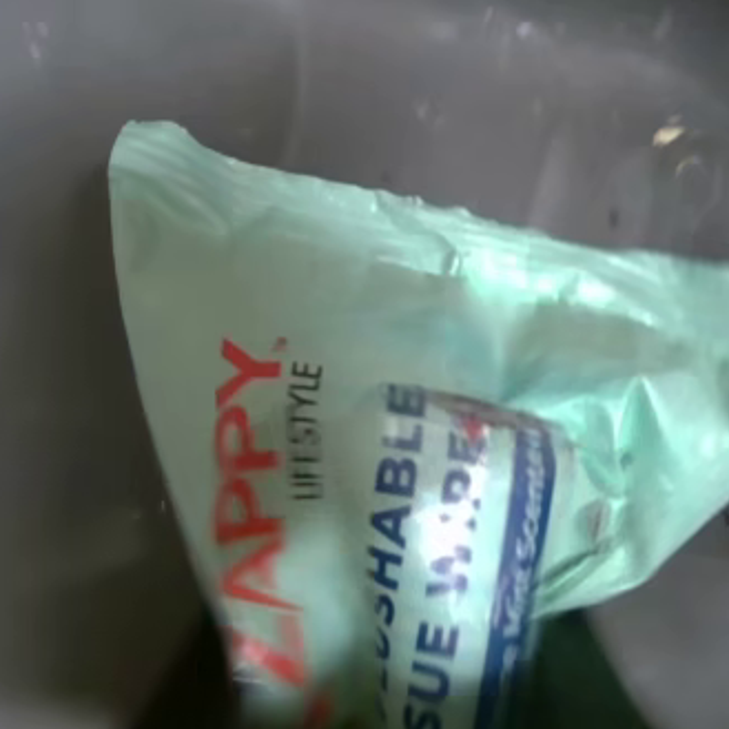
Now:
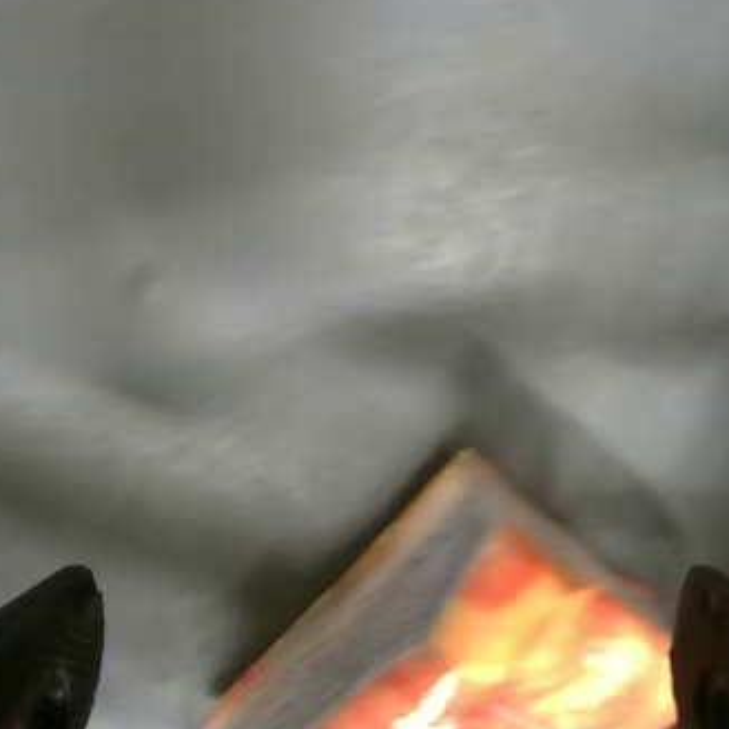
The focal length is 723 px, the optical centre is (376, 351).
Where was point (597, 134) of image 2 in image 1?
out of view
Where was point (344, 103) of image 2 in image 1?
out of view
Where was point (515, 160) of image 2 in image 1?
out of view
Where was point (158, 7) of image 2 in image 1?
out of view
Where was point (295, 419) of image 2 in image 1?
out of view
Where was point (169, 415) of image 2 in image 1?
out of view
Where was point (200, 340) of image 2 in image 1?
out of view
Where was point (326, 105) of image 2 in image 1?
out of view
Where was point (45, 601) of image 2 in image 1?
on the gripper
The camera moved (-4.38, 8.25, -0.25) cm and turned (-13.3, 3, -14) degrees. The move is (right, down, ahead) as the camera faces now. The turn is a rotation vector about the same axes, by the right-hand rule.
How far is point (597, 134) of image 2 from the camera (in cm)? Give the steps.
In image 1: out of view, so can't triangulate
Depth ≈ 12.1 cm
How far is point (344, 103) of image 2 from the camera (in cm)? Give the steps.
In image 1: out of view, so can't triangulate
Depth ≈ 11.7 cm
